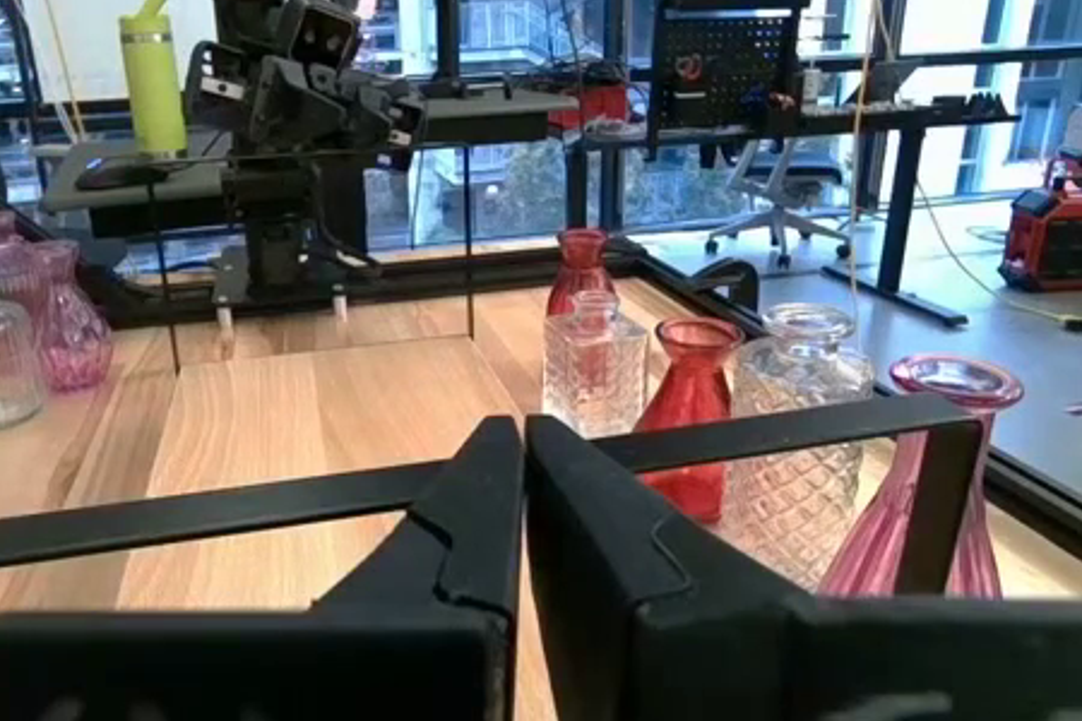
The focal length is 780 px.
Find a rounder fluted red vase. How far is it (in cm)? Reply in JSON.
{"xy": [585, 277], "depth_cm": 54.9}
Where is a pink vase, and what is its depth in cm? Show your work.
Location: (73, 332)
Edges: (61, 242), (79, 387)
Size in the image = √((79 − 61)² + (387 − 242)²) = 146 px
Actual size ≈ 11.1 cm
Distance = focal length × actual size / size in the image = 780 × 11.1 / 146 = 59.3 cm
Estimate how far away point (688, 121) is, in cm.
244.2
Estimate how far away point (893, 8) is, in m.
4.031
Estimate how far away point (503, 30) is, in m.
3.642
